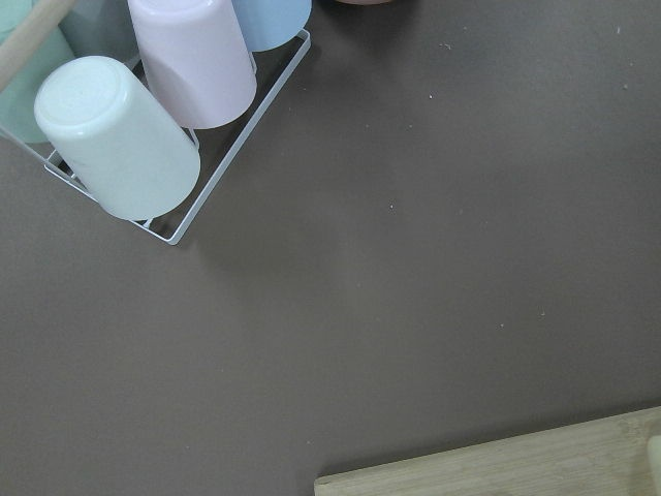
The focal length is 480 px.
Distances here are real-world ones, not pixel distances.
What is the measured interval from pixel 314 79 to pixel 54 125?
24.5cm

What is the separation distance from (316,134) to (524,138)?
18.5cm

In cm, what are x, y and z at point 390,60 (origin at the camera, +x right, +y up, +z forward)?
(5.5, 17.6, 44.3)

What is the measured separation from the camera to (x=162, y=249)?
1.320 feet

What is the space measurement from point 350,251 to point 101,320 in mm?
210

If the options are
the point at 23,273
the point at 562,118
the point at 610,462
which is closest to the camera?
the point at 610,462

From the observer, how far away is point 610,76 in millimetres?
442

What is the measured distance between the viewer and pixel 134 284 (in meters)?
0.396

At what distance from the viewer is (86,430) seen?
1.216ft

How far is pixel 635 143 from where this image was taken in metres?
0.428

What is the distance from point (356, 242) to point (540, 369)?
0.179m

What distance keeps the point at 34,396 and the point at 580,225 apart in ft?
1.535

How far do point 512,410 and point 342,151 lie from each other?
0.837 feet

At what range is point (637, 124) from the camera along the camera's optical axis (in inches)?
17.00

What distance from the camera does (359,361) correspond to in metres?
0.384

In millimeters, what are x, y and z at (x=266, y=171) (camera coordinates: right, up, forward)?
(-56, 70, 418)

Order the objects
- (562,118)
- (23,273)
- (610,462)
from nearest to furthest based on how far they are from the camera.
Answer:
1. (610,462)
2. (23,273)
3. (562,118)

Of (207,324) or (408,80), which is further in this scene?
(408,80)

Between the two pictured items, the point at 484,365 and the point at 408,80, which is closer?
the point at 484,365

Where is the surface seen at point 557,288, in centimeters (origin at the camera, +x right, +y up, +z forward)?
(18.8, -3.2, 39.9)

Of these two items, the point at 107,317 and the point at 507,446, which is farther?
the point at 107,317

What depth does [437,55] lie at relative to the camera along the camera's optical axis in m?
0.445

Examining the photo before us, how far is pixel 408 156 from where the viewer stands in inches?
16.64
